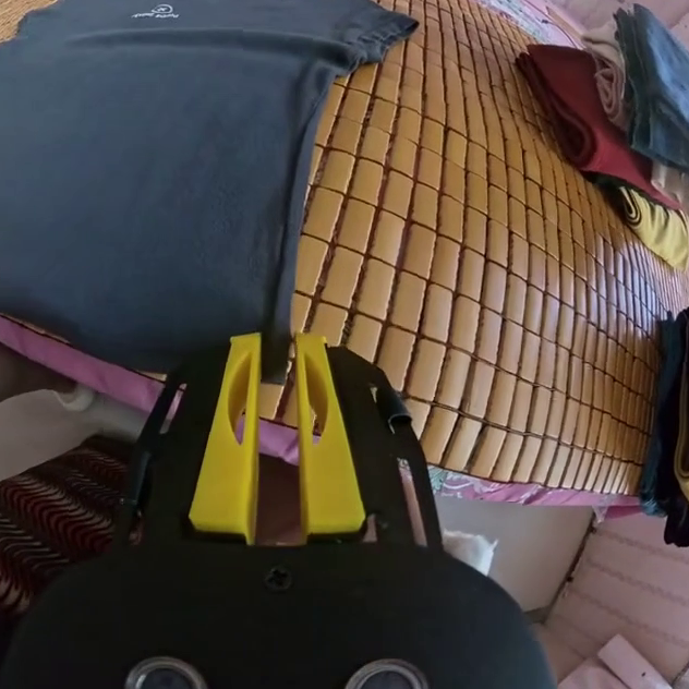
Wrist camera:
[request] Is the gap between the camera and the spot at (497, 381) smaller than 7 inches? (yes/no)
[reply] No.
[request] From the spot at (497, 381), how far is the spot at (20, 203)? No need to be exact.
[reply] 17 inches.
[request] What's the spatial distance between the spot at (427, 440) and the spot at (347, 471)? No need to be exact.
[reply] 7 inches.
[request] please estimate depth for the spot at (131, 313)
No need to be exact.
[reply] 7 inches.
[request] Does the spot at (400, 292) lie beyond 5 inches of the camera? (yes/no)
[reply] Yes.
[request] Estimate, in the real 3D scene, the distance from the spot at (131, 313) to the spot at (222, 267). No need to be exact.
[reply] 3 inches.
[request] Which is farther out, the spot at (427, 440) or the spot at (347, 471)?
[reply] The spot at (427, 440).
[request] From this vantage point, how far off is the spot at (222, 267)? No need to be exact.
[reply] 7 inches.
